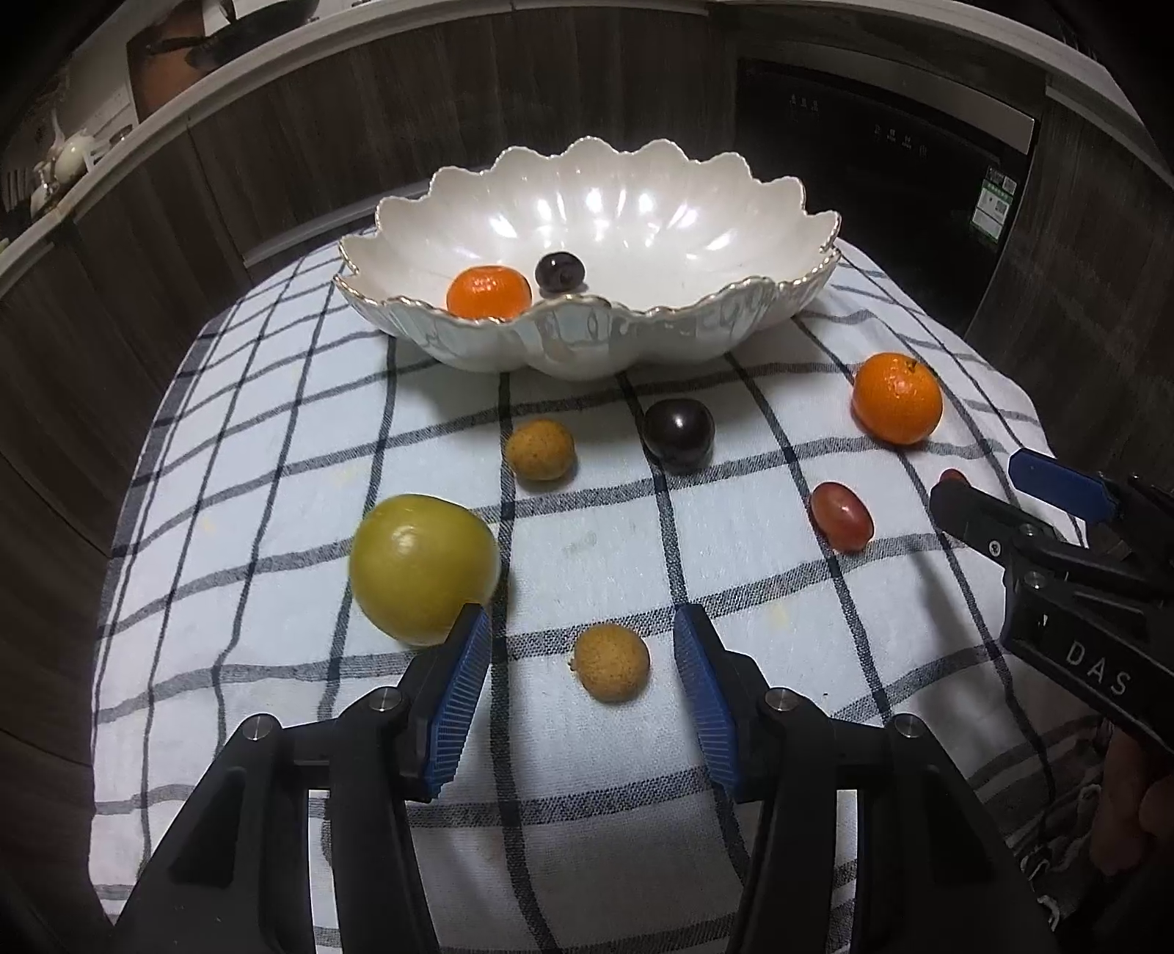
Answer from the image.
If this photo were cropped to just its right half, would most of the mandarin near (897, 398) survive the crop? yes
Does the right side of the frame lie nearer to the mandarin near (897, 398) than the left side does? yes
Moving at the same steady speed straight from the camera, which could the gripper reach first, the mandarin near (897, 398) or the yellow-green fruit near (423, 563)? the yellow-green fruit
